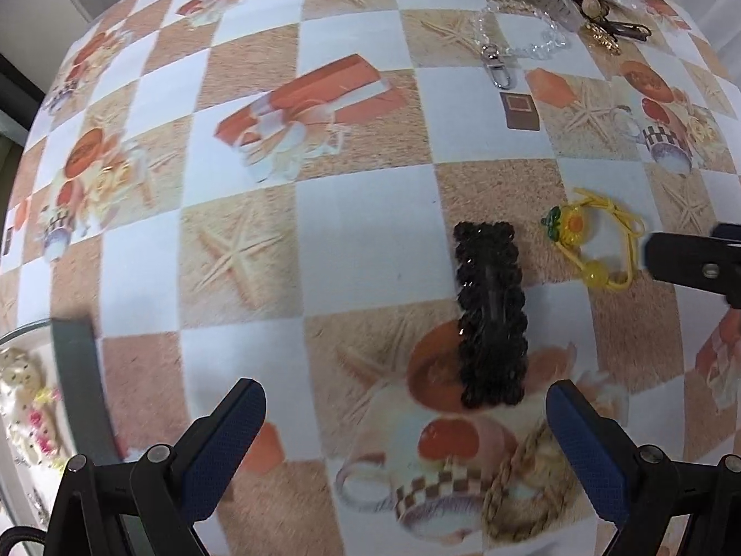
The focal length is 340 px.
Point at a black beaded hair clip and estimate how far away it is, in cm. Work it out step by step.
Location: (491, 316)
Endpoints: (488, 223), (495, 405)
Size in pixels = √((495 − 488)² + (405 − 223)²) = 182 px
Actual size ≈ 7.8 cm
Distance = focal length × actual size ÷ size in pixels = 340 × 7.8 ÷ 182 = 14.6 cm
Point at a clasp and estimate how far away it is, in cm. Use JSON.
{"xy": [500, 76], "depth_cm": 16.4}
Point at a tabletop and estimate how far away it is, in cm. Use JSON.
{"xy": [363, 217], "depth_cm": 14.9}
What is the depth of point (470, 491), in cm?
13.1
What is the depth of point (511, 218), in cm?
15.1
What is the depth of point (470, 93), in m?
0.161
